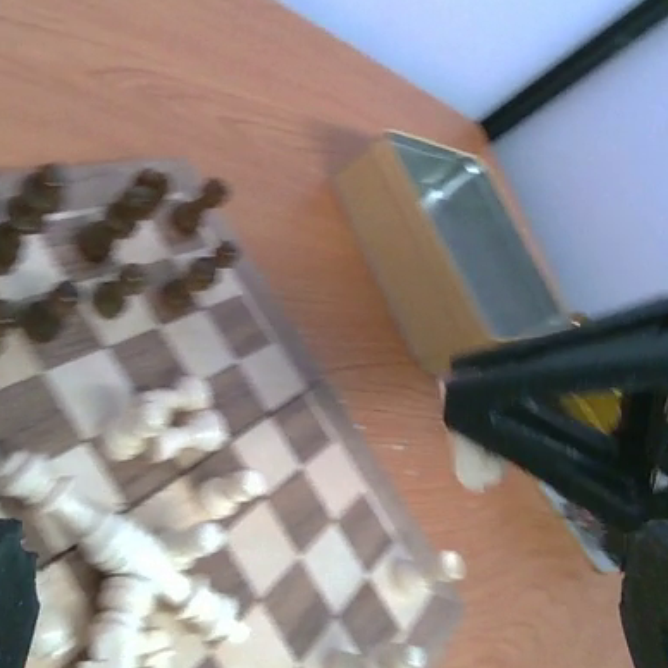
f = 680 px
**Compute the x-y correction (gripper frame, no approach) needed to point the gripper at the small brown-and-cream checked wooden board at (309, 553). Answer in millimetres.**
left by 8, then down by 145

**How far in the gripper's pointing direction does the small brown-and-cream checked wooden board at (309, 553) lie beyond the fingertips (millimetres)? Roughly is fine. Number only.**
153

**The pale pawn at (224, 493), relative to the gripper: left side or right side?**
left

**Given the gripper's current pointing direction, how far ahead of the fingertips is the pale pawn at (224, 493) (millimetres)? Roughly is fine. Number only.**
134

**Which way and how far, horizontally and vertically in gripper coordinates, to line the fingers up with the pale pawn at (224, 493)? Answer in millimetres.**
left by 39, then down by 97

